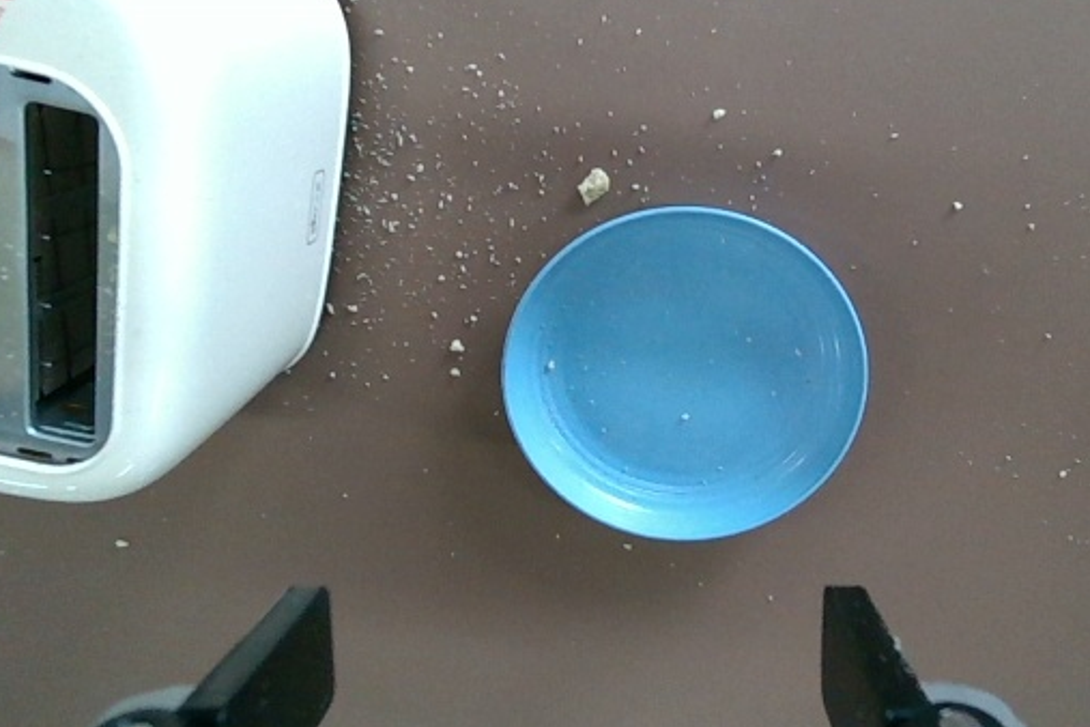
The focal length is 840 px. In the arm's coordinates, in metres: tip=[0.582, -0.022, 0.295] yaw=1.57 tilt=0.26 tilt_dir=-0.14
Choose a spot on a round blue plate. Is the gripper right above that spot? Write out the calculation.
Round blue plate: at (684, 371)
Spot straight below the gripper: (630, 225)
Error right in the picture ≈ 0.027 m
Error up in the picture ≈ -0.089 m
Picture right, in the arm's axes = (cos(yaw), sin(yaw)) = (cos(1.57), sin(1.57)) = (0.001, 1.000)
Picture up, in the arm's axes = (-sin(yaw), cos(yaw)) = (-1.000, 0.001)
Move = error right × picture right + error up × picture up = 0.027 × (0.001, 1.000) + (-0.089) × (-1.000, 0.001) = (0.089, 0.027) m
Target = tip + move = (0.582, -0.022) + (0.089, 0.027) = (0.671, 0.005) m
Length of the move = √(0.089² + 0.027²) = 0.093 m
Lined up (within 0.02 m)? 0.093 ≥ 0.02, so no
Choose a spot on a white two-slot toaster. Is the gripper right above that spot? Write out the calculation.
White two-slot toaster: at (134, 183)
Spot straight below the gripper: (630, 225)
Error right in the picture ≈ -0.162 m
Error up in the picture ≈ 0.055 m
Picture right, in the arm's axes = (cos(yaw), sin(yaw)) = (cos(1.57), sin(1.57)) = (0.001, 1.000)
Picture up, in the arm's axes = (-sin(yaw), cos(yaw)) = (-1.000, 0.001)
Move = error right × picture right + error up × picture up = -0.162 × (0.001, 1.000) + 0.055 × (-1.000, 0.001) = (-0.055, -0.162) m
Target = tip + move = (0.582, -0.022) + (-0.055, -0.162) = (0.527, -0.184) m
Length of the move = √((-0.055)² + (-0.162)²) = 0.171 m
Lined up (within 0.02 m)? 0.171 ≥ 0.02, so no
